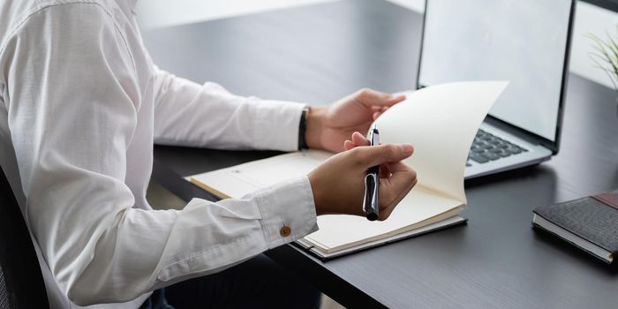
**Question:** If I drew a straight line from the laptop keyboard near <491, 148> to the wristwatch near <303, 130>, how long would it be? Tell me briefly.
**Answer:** Around 0.30 m, point to point.

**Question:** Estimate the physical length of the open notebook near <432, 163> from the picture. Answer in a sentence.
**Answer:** I'd guess 0.45 m.

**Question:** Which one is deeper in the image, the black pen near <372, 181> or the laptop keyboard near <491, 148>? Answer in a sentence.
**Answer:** The laptop keyboard is further away.

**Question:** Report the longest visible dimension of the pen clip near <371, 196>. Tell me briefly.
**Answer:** Best guess, 0.06 m.

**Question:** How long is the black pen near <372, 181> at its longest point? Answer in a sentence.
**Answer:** My estimate is 0.13 m.

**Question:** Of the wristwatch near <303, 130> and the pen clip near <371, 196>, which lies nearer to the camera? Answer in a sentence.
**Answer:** The pen clip is closer.

